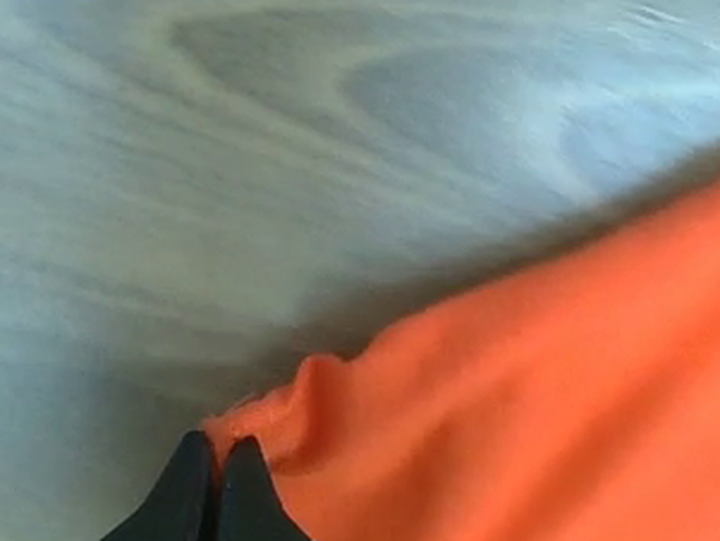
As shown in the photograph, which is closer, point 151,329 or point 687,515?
point 151,329

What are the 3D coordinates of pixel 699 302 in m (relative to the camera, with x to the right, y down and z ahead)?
(0.056, 0.006, 0.161)

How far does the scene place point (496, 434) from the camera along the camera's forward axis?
16.0 centimetres

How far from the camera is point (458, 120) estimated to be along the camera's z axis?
15.1cm

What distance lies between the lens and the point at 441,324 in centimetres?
15.5

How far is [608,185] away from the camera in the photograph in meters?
0.158

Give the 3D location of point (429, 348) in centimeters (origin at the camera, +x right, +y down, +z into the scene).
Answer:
(1.1, 1.3, 15.5)

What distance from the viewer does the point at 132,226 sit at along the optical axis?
14.7 centimetres

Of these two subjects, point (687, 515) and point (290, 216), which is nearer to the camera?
point (290, 216)

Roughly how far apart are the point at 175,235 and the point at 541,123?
0.199 ft

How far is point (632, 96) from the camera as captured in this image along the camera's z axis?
155 mm

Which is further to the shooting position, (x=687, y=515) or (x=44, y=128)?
(x=687, y=515)

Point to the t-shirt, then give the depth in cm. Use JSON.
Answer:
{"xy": [687, 379], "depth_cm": 16.4}

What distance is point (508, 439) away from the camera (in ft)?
0.527

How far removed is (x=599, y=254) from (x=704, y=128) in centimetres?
2.6

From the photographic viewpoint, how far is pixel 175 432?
0.511 ft

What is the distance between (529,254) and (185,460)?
6.7 cm

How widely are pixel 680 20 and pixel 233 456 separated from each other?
0.096m
